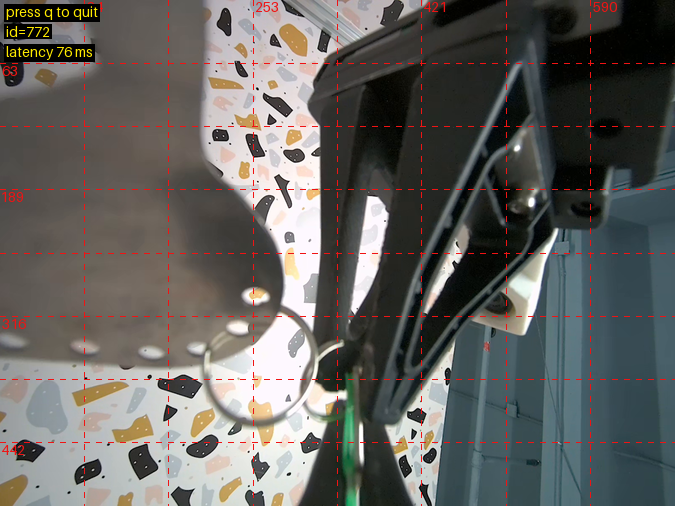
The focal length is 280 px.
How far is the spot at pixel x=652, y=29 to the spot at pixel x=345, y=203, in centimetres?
About 7.2 centimeters
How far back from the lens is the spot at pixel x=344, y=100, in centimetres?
About 8.0 centimeters
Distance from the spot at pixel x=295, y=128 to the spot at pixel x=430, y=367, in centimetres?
About 58.9 centimeters
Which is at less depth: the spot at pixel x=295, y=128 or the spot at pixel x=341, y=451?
The spot at pixel x=341, y=451
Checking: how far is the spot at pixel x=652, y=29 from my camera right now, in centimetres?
About 5.3 centimeters
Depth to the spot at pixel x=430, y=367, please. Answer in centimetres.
About 8.1 centimeters
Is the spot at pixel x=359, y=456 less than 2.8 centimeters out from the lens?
No
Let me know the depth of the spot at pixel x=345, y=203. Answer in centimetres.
About 7.7 centimeters
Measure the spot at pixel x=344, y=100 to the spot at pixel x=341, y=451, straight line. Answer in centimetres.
About 8.7 centimeters
